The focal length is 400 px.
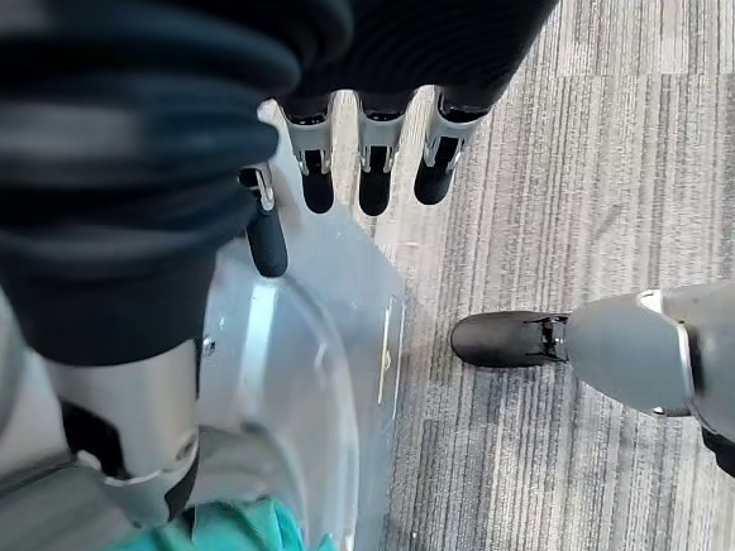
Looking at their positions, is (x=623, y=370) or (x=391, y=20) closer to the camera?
(x=391, y=20)

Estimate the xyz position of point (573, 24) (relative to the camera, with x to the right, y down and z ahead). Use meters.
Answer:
(0.281, -0.343, 0.596)

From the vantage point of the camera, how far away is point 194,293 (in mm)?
59

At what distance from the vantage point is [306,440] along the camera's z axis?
189 mm

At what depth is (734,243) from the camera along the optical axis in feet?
1.680

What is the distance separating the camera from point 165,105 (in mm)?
46

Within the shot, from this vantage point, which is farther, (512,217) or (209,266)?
(512,217)

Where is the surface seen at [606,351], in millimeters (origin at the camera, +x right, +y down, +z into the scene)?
(154, 50, 268)

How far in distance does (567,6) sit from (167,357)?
73.3cm

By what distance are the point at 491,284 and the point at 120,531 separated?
0.497 meters

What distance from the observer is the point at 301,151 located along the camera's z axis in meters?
0.148

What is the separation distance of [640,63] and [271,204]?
633 millimetres

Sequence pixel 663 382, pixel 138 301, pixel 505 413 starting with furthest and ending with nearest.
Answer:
1. pixel 505 413
2. pixel 663 382
3. pixel 138 301

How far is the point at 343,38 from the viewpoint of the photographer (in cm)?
6.3

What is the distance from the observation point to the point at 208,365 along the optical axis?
0.117 meters

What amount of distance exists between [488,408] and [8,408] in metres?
0.511

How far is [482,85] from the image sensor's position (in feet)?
0.304

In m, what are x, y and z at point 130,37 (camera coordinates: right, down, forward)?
(-0.024, -0.024, 0.040)

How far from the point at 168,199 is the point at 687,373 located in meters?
0.243

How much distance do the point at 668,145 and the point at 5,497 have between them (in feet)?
2.251

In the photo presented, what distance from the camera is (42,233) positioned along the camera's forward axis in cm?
4.3

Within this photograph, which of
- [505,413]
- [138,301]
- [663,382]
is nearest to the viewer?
[138,301]

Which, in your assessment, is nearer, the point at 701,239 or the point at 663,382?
the point at 663,382
